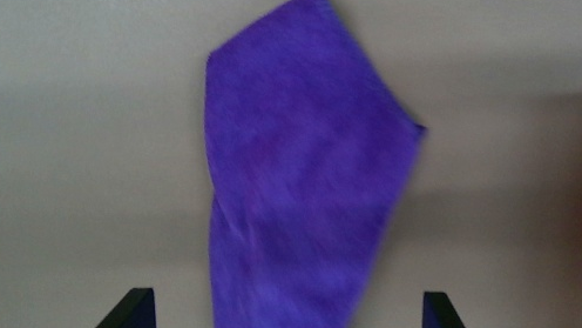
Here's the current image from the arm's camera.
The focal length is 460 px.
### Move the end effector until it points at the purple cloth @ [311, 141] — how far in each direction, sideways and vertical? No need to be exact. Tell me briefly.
About 1 cm right and 5 cm up.

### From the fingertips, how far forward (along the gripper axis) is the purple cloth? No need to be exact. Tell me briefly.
It's 9 cm.

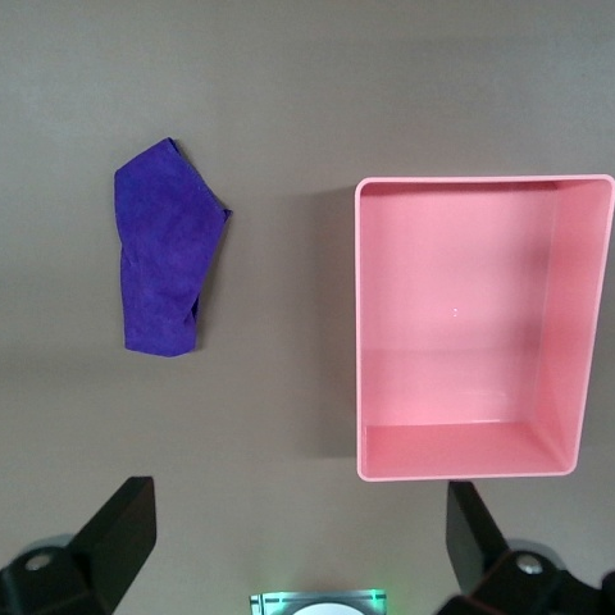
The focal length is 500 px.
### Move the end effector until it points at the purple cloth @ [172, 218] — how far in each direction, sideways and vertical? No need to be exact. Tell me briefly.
About 17 cm left and 11 cm up.

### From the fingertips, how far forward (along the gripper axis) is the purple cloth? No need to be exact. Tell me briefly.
It's 39 cm.

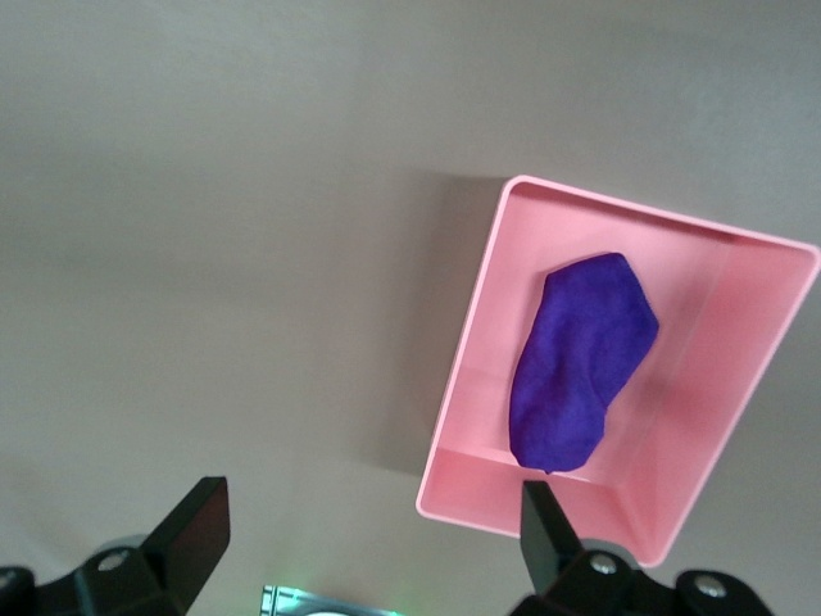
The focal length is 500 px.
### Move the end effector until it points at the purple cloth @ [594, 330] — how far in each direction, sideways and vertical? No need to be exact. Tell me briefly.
About 19 cm right and 0 cm up.

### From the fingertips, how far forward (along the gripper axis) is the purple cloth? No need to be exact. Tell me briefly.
It's 31 cm.

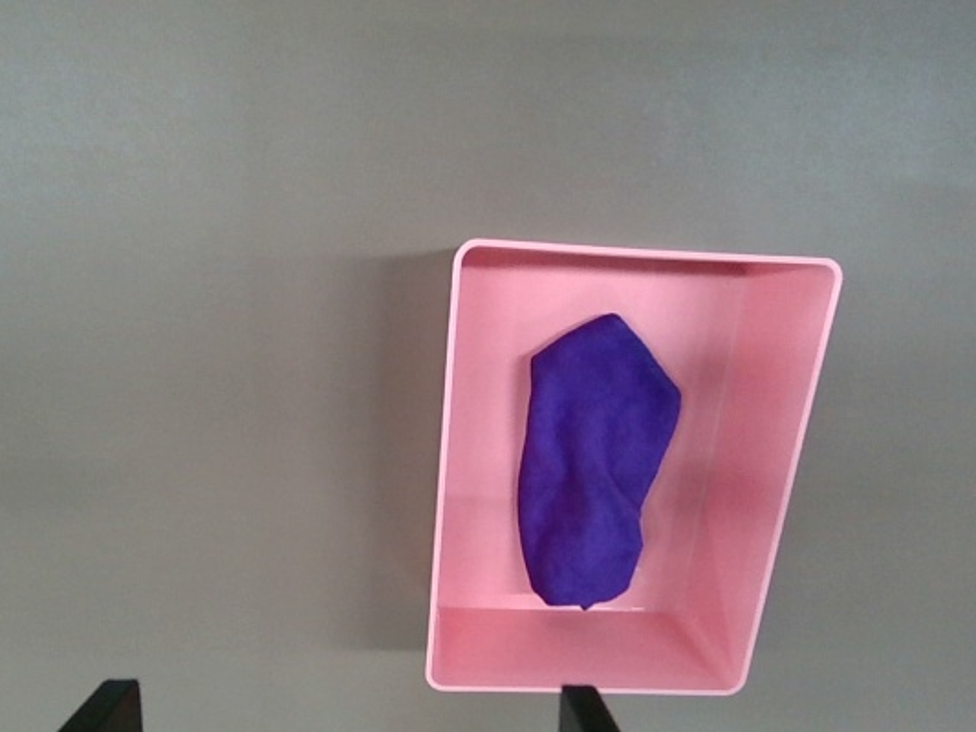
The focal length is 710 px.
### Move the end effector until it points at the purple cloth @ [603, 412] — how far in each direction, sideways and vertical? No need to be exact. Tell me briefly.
About 16 cm right and 4 cm up.

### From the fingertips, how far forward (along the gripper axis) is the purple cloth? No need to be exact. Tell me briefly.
It's 38 cm.

